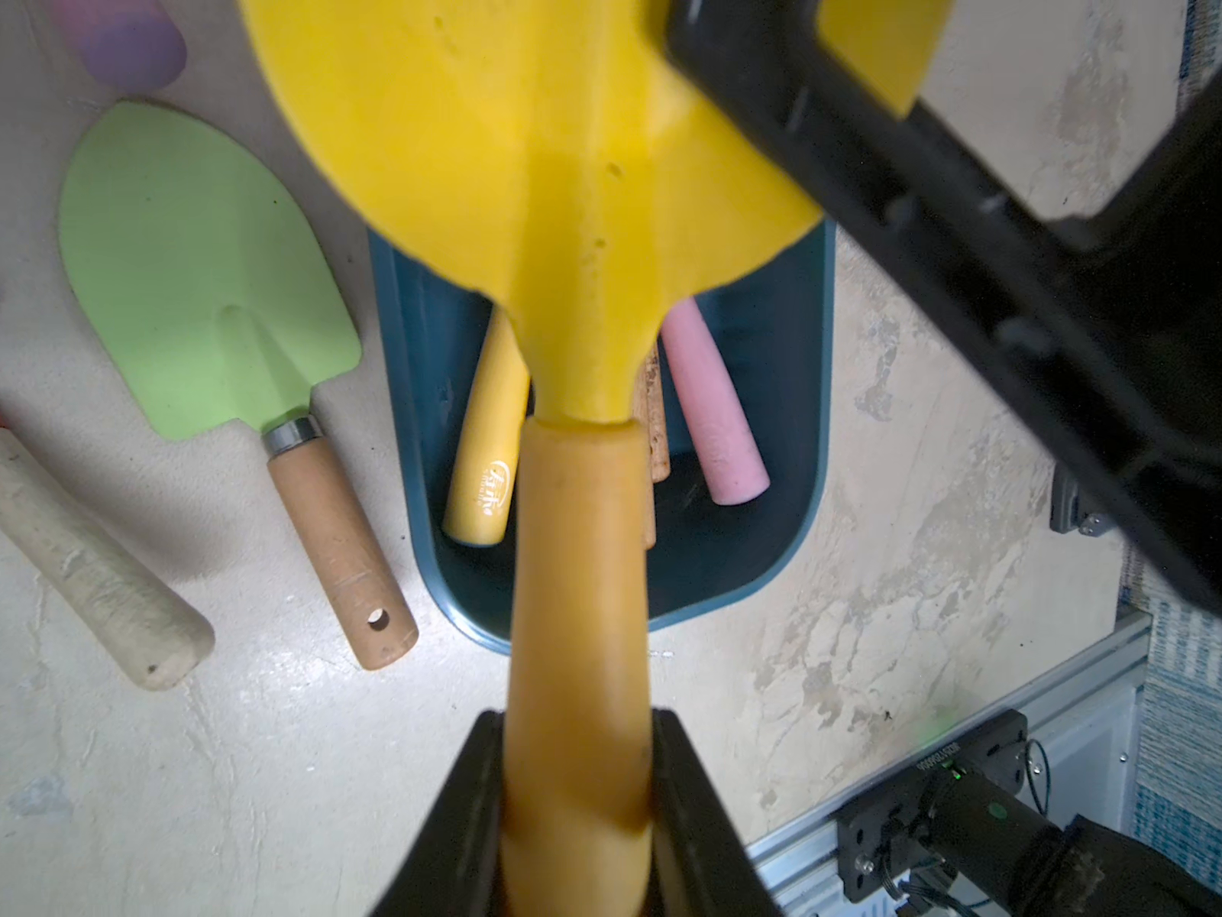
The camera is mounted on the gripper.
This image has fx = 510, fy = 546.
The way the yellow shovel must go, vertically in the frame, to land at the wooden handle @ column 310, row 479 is down.
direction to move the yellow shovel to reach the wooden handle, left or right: left
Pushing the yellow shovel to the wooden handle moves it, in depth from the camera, farther
